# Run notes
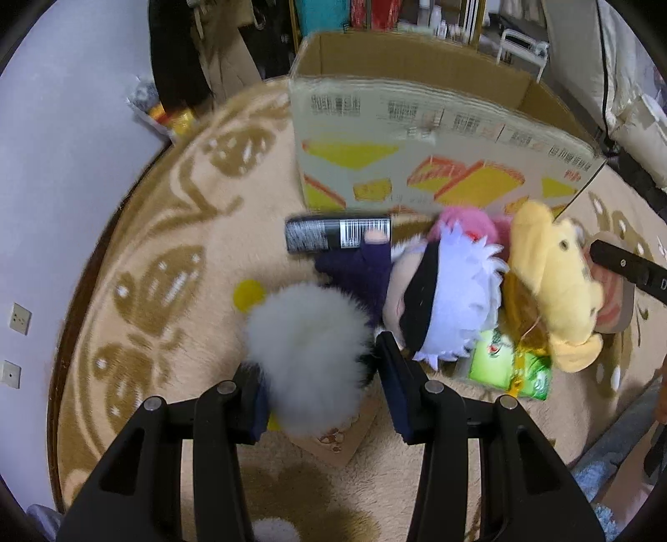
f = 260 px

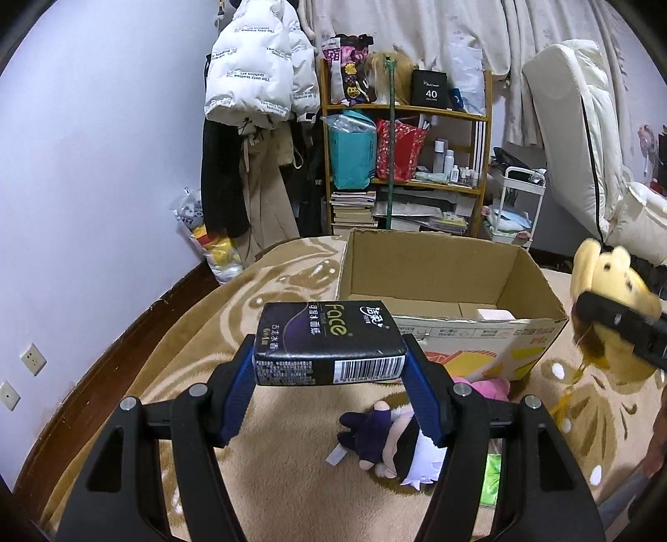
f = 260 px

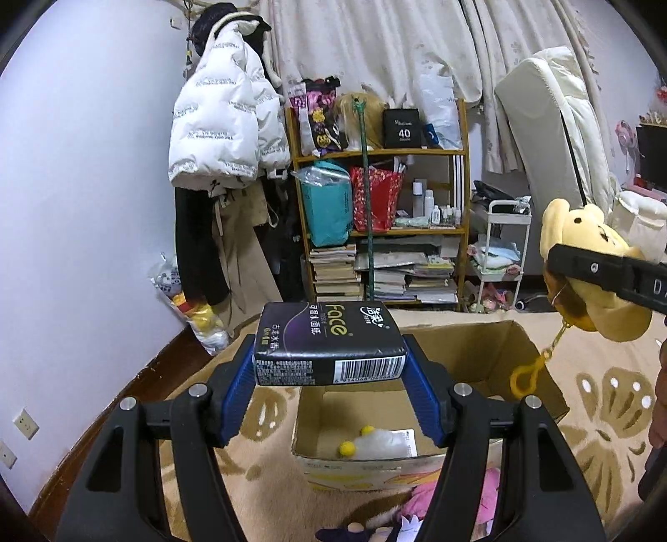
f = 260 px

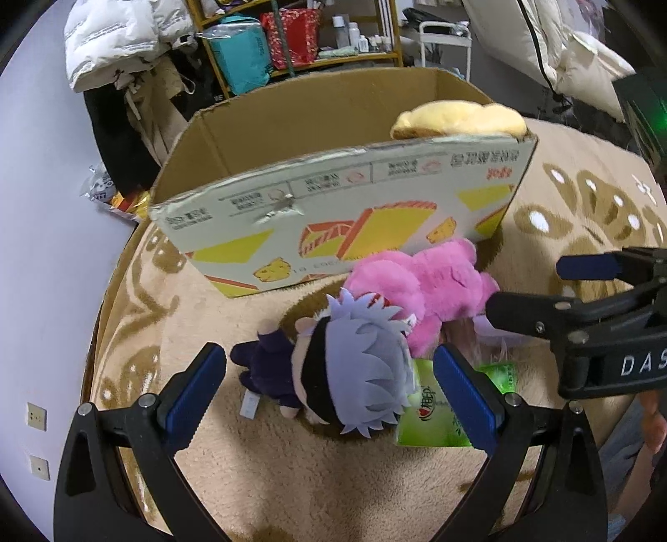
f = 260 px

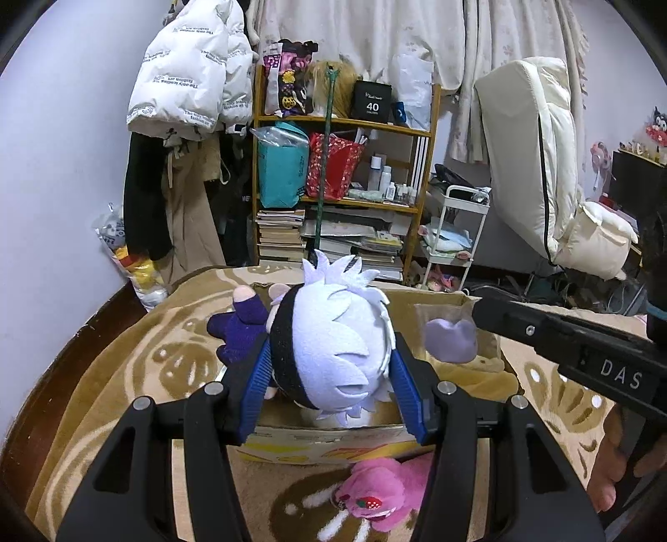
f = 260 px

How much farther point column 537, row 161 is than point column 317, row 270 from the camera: 458 mm.
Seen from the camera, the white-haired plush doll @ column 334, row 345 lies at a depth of 100 mm.
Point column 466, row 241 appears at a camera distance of 960 mm.
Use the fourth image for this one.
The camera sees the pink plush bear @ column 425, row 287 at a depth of 151 mm.
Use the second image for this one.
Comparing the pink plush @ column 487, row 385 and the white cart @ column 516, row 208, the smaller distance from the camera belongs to the pink plush.
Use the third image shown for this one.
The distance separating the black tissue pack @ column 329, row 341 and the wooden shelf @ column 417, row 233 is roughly 977 mm.
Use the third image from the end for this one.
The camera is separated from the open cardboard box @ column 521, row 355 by 224 mm.
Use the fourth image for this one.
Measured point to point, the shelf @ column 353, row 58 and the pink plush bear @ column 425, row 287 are 973 mm apart.
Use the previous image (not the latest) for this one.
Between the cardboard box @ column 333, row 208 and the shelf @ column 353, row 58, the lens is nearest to the cardboard box.
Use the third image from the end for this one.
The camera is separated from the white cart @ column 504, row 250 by 872 mm.
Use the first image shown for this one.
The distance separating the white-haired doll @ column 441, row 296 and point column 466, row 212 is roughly 75 mm.
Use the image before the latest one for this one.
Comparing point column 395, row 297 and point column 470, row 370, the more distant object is point column 395, row 297.
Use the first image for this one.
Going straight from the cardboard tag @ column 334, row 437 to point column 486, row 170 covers 201 mm.
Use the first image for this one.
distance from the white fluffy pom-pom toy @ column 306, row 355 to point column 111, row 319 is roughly 226 mm
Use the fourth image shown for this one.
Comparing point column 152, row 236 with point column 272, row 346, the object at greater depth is point column 152, row 236.
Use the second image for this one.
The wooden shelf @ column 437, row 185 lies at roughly 969 mm from the camera.
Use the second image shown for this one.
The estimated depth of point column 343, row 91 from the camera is 842 mm.
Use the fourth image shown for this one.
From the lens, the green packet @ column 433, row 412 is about 119 mm away.
